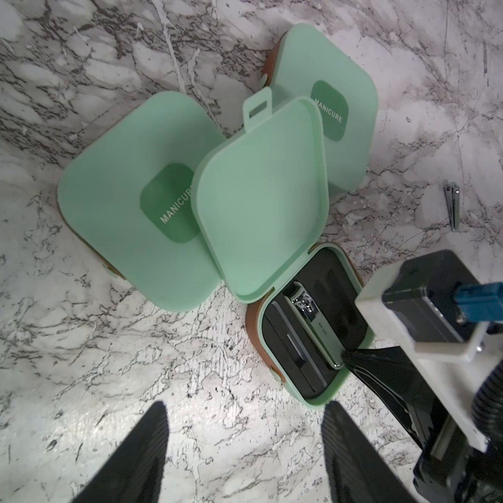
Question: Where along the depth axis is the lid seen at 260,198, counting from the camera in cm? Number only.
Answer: 17.7

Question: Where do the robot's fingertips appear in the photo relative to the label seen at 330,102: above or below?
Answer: below

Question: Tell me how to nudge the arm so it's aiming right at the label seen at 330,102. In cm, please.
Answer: 7.4 right; 8.9 up

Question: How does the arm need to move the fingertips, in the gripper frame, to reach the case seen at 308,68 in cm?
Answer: 5.4 right; 11.1 up; 19.3 forward

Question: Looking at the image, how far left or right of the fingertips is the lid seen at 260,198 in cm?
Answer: 1.4 right

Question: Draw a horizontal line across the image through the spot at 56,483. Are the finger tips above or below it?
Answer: above

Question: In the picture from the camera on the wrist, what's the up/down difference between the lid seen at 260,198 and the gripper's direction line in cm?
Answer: 3.8 up

